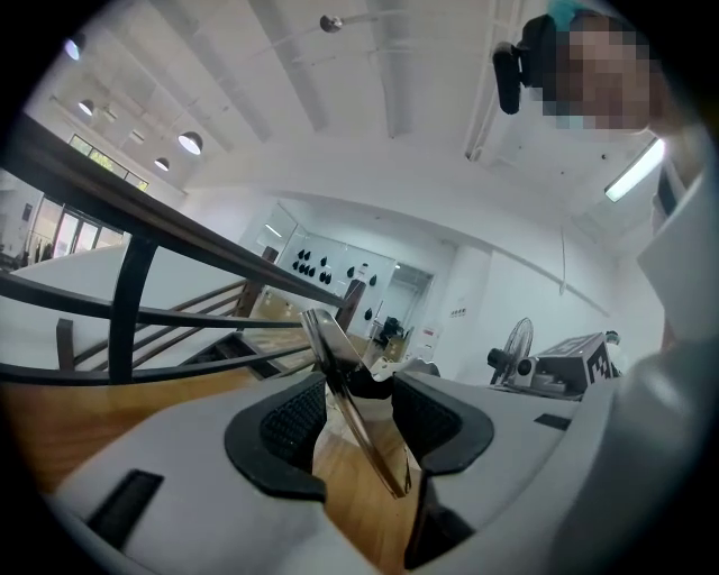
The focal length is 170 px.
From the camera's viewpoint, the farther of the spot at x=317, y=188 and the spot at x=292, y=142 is the spot at x=292, y=142.
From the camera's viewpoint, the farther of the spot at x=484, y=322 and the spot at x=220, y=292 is the spot at x=220, y=292.
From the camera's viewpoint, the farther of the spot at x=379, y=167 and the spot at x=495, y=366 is the spot at x=379, y=167.
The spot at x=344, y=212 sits 4.17 meters from the camera.
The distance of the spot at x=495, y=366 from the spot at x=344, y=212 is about 4.33 meters.
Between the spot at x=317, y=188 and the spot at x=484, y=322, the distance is 2.65 meters.
